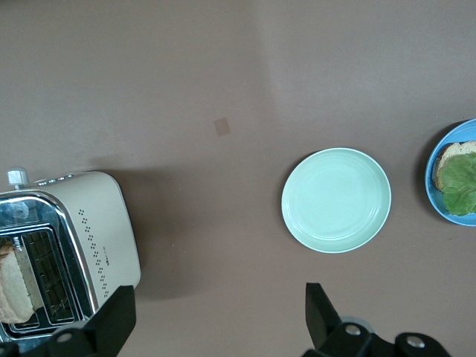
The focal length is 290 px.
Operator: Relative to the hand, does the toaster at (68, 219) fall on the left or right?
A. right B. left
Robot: B. left
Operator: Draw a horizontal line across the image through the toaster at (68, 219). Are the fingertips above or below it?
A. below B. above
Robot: A. below
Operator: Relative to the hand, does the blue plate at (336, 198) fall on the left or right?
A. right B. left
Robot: A. right
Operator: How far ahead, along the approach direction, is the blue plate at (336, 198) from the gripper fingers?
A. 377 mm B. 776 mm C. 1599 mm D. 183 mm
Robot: A. 377 mm
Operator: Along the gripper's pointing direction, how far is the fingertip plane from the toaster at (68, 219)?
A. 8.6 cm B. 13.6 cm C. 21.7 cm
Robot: C. 21.7 cm
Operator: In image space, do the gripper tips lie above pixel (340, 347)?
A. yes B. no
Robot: A. yes
